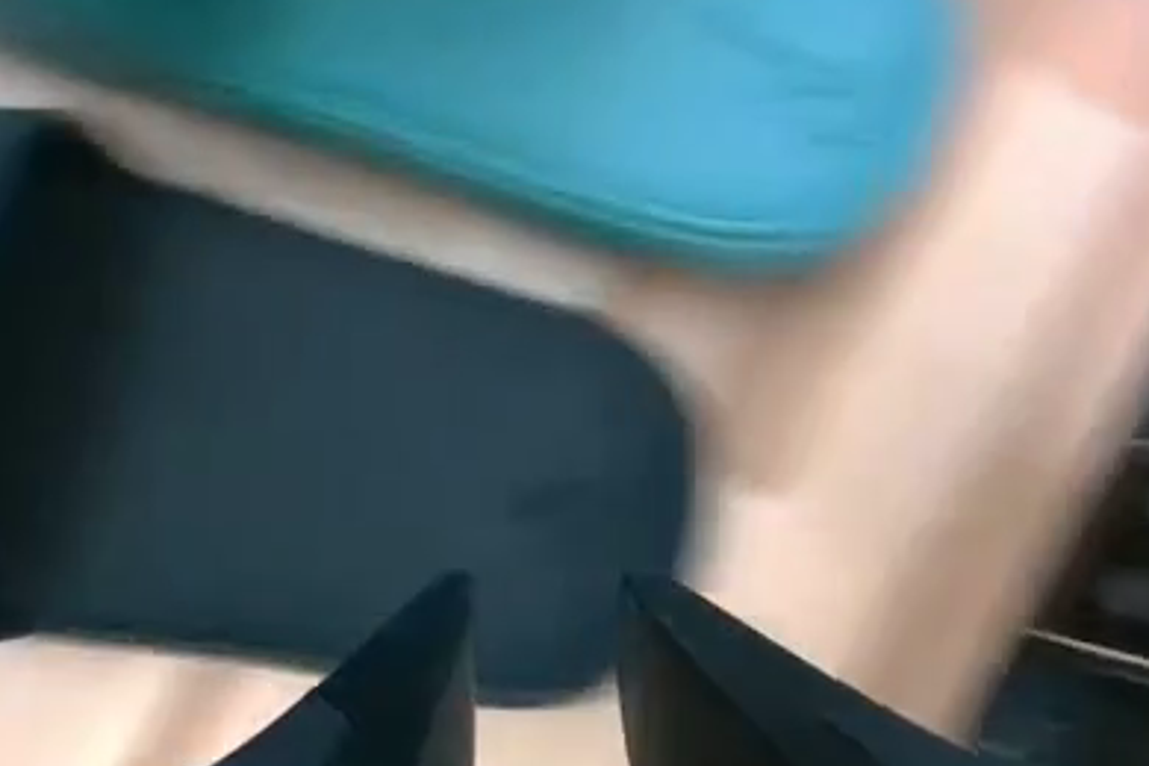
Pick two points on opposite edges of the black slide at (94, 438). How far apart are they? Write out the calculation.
Actual span: about 8.3 cm
Endpoints: (77, 636), (119, 169)
Span in pixels = sqrt((119 - 77)^2 + (636 - 169)^2) = 469 px
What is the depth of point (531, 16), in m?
0.185
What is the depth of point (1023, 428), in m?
0.199
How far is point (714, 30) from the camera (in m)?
0.185
